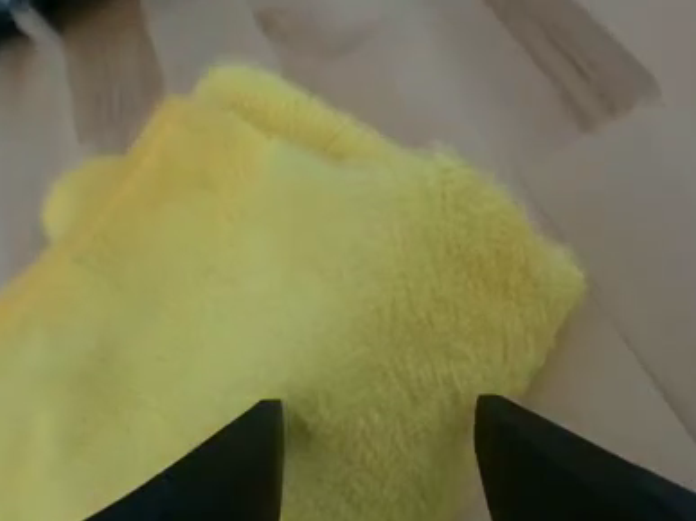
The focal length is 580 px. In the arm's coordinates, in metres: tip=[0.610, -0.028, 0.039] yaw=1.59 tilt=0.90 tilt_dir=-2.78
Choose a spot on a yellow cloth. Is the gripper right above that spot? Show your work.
Yellow cloth: at (290, 261)
Going straight down, the gripper lands at: (405, 449)
Offset right in the picture ≈ -0.023 m
Offset up in the picture ≈ 0.048 m
Picture right, in the arm's axes = (cos(yaw), sin(yaw)) = (cos(1.59), sin(1.59)) = (-0.019, 1.000)
Picture up, in the arm's axes = (-sin(yaw), cos(yaw)) = (-1.000, -0.019)
Move = offset right * picture right + offset up * picture up = -0.023 * (-0.019, 1.000) + 0.048 * (-1.000, -0.019) = (-0.048, -0.024) m
New position = tip + move = (0.610, -0.028) + (-0.048, -0.024) = (0.562, -0.052) m
Distance to move = sqrt((-0.048)^2 + (-0.024)^2) = 0.054 m
Lined up (within 0.02 m)? 0.054 >= 0.02, so no
